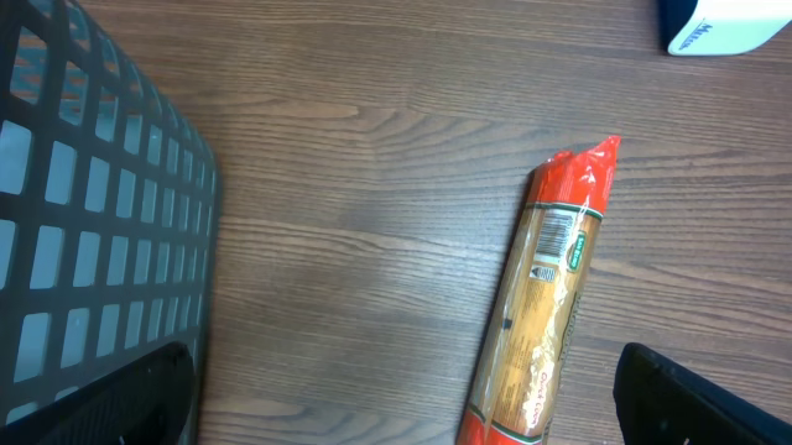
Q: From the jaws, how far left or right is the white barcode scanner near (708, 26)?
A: Right by 27.6 cm
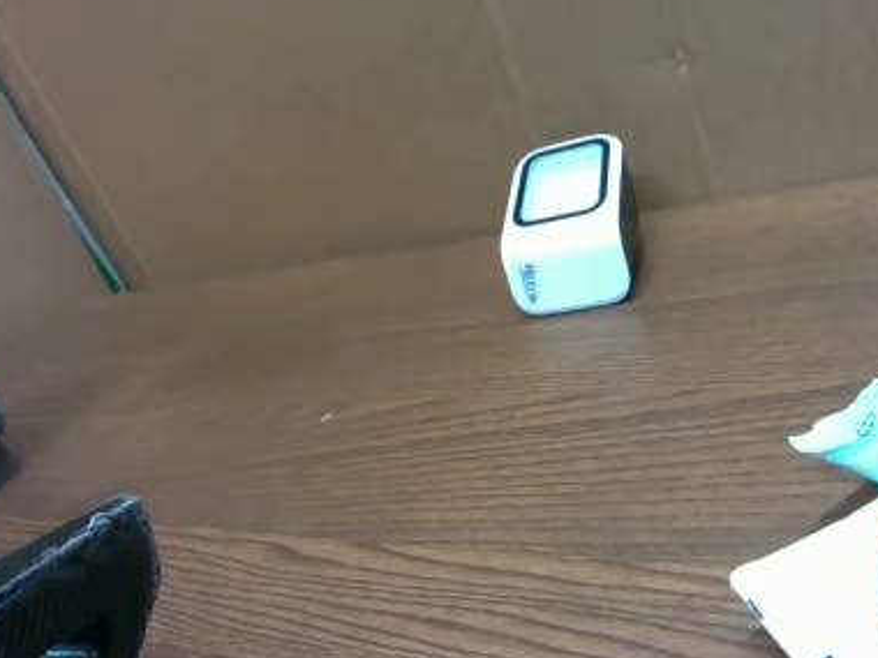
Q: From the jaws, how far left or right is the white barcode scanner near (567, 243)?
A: Right by 3.1 cm
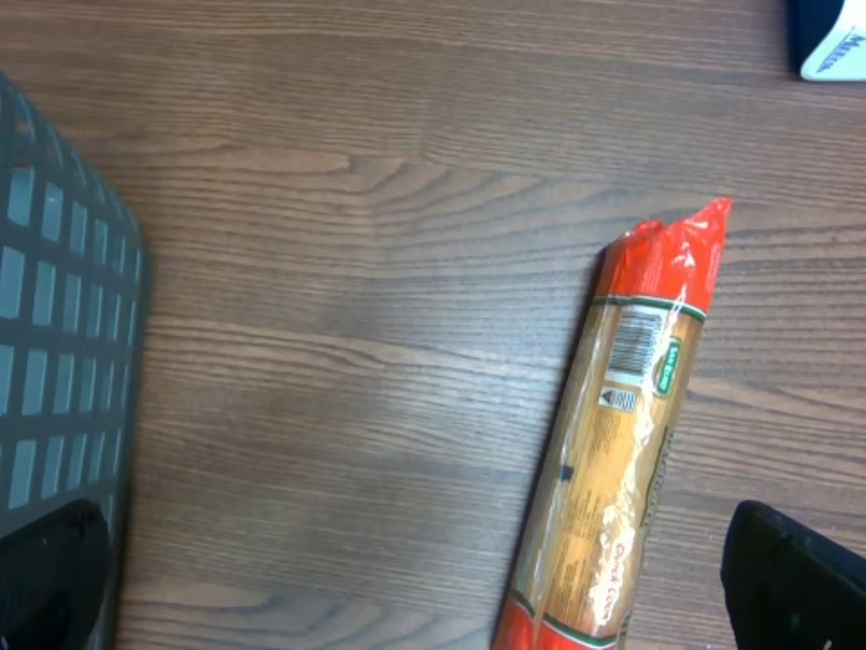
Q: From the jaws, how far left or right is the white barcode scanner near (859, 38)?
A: Right by 27.6 cm
